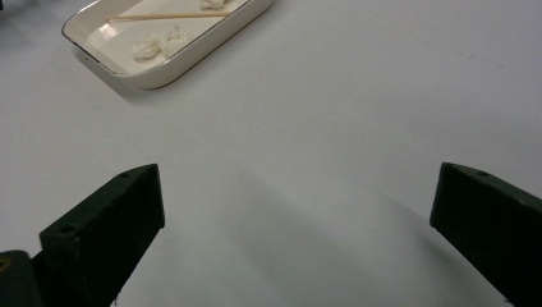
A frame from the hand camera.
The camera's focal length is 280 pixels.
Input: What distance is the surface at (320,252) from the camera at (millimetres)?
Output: 107 millimetres
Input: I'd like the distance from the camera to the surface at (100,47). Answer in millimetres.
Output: 239 millimetres
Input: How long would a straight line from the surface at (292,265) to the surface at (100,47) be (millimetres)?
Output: 244 millimetres
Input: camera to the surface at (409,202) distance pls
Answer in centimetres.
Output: 11.1 centimetres
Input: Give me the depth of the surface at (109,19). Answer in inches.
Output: 10.4 inches
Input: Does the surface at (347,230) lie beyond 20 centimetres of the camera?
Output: no
